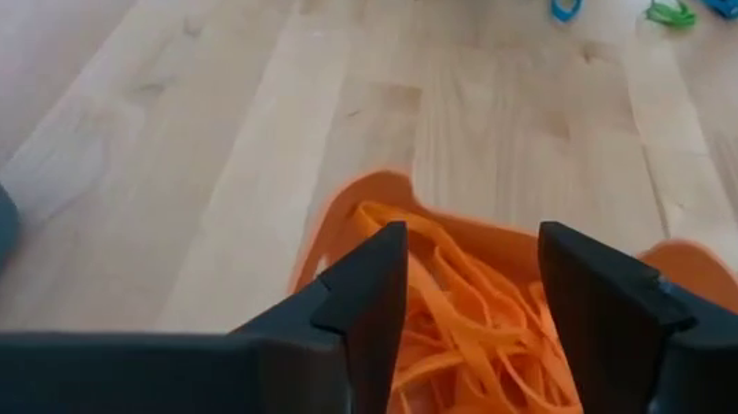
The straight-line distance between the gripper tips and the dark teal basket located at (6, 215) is 7.6 in.
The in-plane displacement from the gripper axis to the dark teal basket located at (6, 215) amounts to 7.2 in left and 0.9 in down.
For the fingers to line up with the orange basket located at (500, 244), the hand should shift 0.7 in right.
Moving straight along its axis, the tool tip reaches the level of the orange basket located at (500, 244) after 2.7 in.
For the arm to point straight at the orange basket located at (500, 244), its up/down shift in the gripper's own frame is 1.5 in down.
